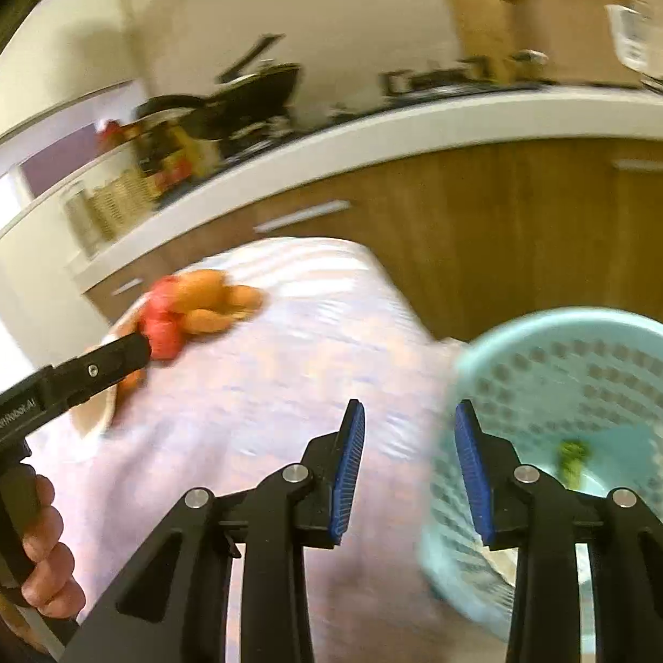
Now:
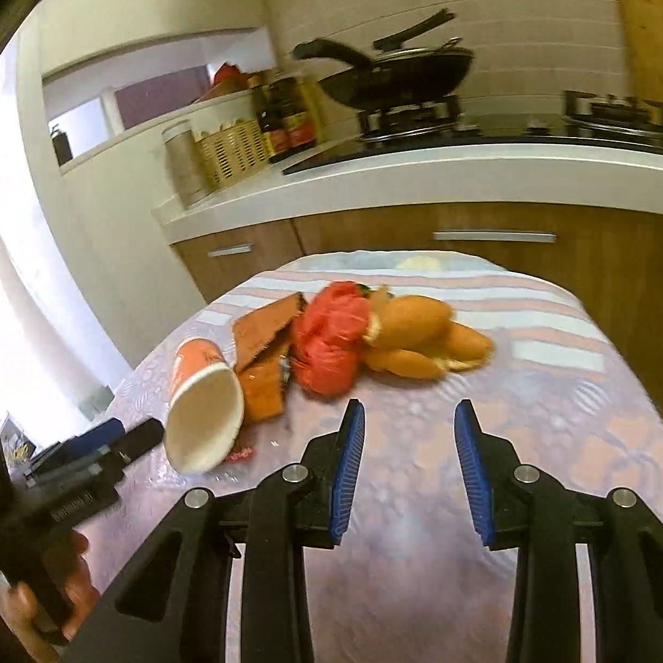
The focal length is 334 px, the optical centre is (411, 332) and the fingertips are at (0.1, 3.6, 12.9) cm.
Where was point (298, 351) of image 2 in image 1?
[145, 331]
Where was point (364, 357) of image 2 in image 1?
[182, 325]
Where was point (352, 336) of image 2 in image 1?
[165, 309]
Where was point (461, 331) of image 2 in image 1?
[239, 289]
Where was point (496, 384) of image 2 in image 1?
[263, 320]
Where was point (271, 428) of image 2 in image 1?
[139, 394]
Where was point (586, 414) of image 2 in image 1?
[327, 325]
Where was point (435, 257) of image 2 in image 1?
[253, 246]
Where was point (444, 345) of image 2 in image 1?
[229, 302]
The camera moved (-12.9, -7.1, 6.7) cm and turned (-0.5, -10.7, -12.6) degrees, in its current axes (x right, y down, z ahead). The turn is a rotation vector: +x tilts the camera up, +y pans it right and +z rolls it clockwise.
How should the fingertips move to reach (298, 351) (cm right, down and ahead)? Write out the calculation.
Match in image 1: (145, 331)
Lens distortion: too large to triangulate
Estimated depth: about 24.0 cm
Right of the camera: about -8.5 cm
Down from the camera: about 1.4 cm
Offset = (right, down, depth) - fingertips = (-8.5, 1.4, 24.0) - (0.1, 3.6, 12.9) = (-8.6, -2.2, 11.1) cm
Would the fingertips close on that exact spot? no
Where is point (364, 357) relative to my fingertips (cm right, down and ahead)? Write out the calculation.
Match in image 1: (182, 325)
Lens distortion: too large to triangulate
Estimated depth: about 24.0 cm
Right of the camera = (x - centre x) * depth / focal length = (364 - 411) * 24.0 / 334 = -3.4 cm
Down from the camera = (y - centre y) * depth / focal length = (357 - 332) * 24.0 / 334 = 1.8 cm
Offset = (right, down, depth) - fingertips = (-3.4, 1.8, 24.0) - (0.1, 3.6, 12.9) = (-3.5, -1.8, 11.1) cm
Would the fingertips close on that exact spot? no
